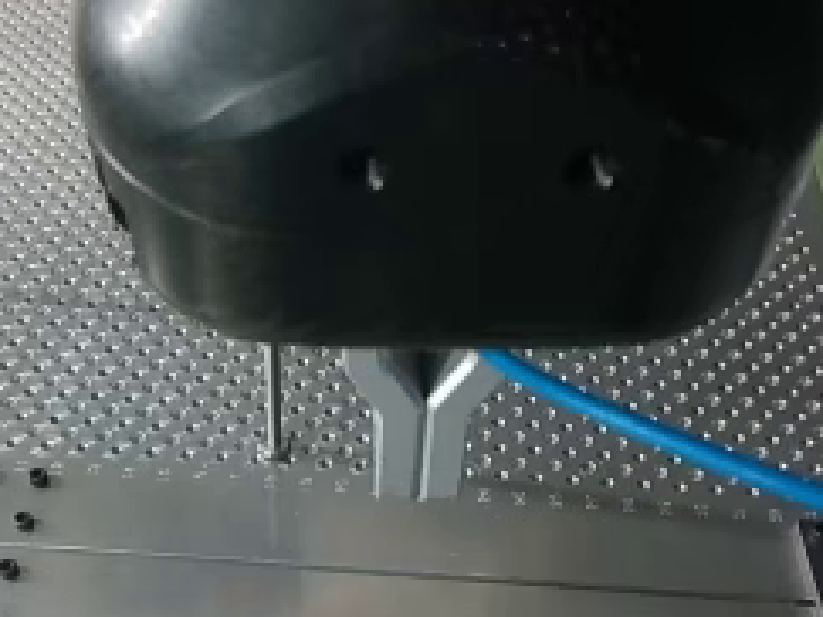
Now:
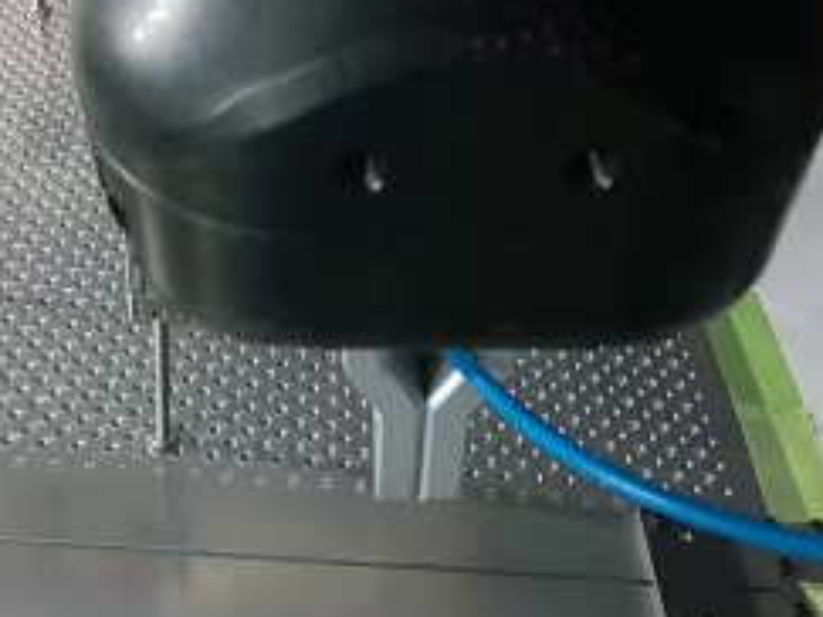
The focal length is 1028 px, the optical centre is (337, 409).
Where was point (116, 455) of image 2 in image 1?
[227, 465]
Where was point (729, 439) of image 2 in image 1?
out of view
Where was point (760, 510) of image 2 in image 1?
out of view
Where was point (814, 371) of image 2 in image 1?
out of view
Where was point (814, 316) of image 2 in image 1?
out of view
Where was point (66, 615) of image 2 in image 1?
out of view
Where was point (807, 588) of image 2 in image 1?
out of view
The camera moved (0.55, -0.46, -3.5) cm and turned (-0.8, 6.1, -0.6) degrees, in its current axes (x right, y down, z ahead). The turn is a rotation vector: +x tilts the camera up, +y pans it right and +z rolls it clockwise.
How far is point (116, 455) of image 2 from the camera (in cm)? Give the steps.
Same point in image 1: (227, 465)
Lens distortion: small
Without the rotation = (227, 465) rotated by (0.8, -6.1, 0.6) degrees = (114, 450)
Shift in y = 450 − 455 = -5 px, too small to triangulate
Estimated depth ≈ 61.0 cm
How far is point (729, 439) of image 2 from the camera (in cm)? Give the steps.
Same point in image 1: out of view, so can't triangulate
Estimated depth ≈ 67.8 cm
